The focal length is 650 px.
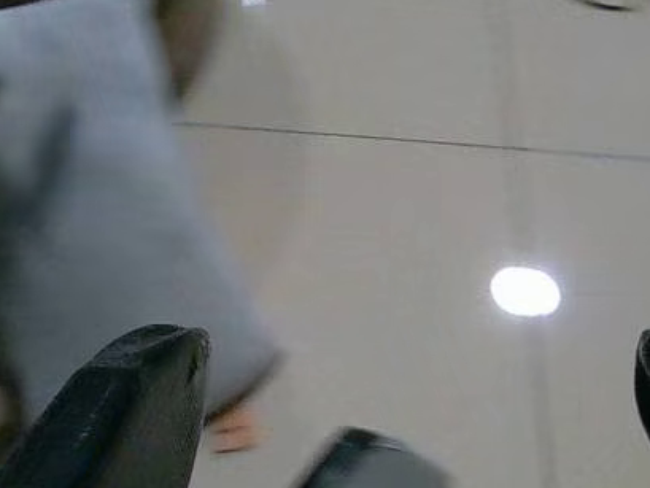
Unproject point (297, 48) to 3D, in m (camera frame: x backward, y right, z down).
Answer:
(-1.007, -0.040, -0.293)

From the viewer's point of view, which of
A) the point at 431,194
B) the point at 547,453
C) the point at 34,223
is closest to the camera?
the point at 34,223

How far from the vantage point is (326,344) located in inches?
28.35

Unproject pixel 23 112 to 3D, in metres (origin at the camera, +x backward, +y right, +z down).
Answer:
(-0.490, -0.216, -0.093)

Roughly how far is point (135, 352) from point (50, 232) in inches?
17.79

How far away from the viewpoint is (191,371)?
9.7 centimetres

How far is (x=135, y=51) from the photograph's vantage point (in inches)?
21.26

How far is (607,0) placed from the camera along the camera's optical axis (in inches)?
43.54

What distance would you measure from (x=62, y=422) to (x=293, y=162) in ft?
2.692

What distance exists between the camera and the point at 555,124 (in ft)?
3.034

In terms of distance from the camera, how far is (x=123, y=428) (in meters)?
0.069

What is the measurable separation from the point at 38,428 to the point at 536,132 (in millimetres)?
928

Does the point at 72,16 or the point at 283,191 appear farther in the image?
the point at 283,191

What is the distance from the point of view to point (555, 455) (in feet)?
2.132

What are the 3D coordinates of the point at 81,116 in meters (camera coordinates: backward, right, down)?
(-0.504, -0.180, -0.093)

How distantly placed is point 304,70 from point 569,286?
0.493m

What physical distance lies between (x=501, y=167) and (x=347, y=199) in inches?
8.63

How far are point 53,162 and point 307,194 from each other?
39.5 cm

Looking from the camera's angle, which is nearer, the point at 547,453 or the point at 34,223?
the point at 34,223

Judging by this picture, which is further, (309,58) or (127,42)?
(309,58)

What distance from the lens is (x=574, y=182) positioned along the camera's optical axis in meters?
0.865

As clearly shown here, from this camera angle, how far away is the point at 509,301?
76.2 cm

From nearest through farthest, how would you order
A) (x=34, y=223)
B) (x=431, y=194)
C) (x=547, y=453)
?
(x=34, y=223) → (x=547, y=453) → (x=431, y=194)
